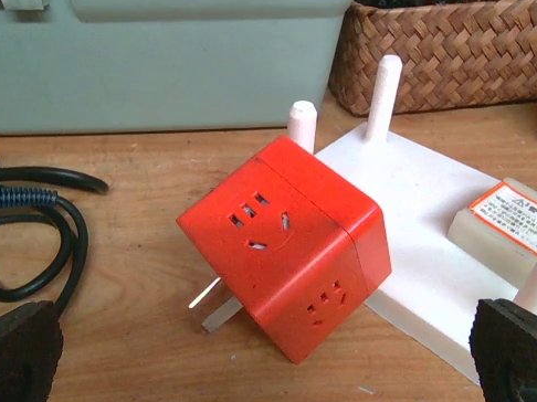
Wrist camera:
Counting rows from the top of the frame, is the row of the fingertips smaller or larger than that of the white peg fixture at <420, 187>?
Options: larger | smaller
larger

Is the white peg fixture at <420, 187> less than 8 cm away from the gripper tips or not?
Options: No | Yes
No

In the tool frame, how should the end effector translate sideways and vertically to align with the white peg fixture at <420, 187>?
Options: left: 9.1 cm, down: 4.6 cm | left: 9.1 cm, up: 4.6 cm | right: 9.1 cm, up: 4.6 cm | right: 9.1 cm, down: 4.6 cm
right: 9.1 cm, down: 4.6 cm

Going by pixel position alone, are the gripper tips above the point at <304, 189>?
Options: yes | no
no

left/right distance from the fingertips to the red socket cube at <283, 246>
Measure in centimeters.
right: 0.6 cm

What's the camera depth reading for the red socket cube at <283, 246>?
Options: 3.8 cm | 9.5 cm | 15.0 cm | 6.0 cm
15.0 cm

